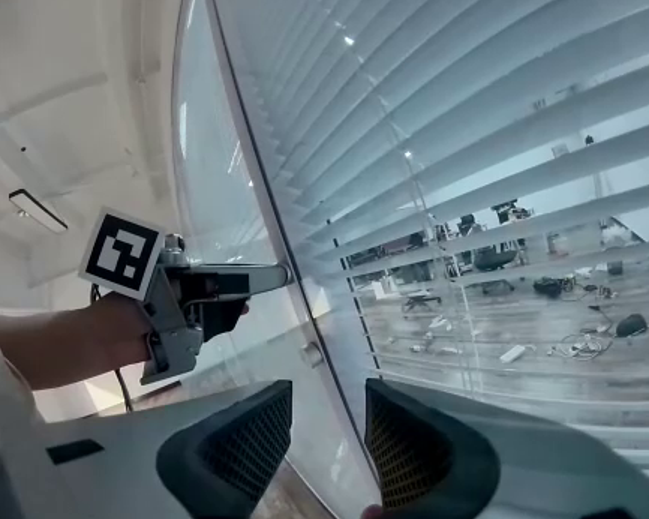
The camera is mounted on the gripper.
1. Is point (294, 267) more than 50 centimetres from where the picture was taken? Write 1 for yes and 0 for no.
0
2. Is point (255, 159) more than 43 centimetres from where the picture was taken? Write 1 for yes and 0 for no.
0
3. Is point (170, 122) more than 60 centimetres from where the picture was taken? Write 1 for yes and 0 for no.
1
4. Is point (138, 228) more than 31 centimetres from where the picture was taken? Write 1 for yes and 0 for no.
0
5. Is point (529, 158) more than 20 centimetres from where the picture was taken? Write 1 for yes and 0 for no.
0
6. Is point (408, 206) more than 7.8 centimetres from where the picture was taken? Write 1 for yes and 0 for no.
1
